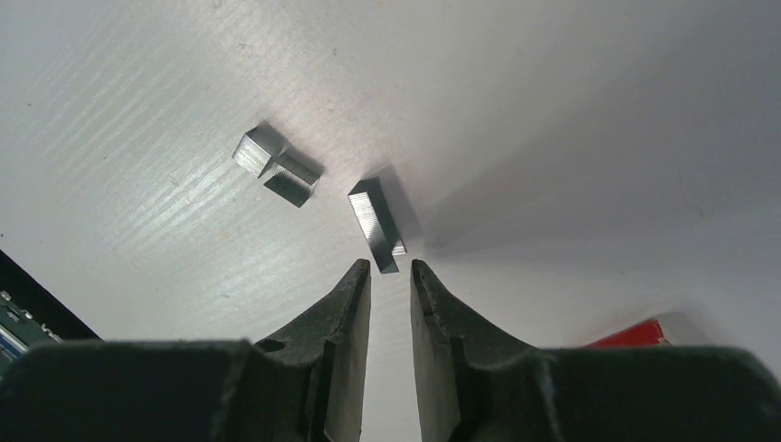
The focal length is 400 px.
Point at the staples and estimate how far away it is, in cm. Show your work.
Pixel: (376, 226)
Edge pixels: (360, 181), (394, 271)
Apparent span = √((394 - 360)² + (271 - 181)²) = 96 px
Real span ≈ 3.8 cm
Depth = focal length × real span / apparent span = 400 × 3.8 / 96 = 15.8 cm
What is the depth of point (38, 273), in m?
0.240
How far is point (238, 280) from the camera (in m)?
0.193
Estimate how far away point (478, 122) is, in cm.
12.4
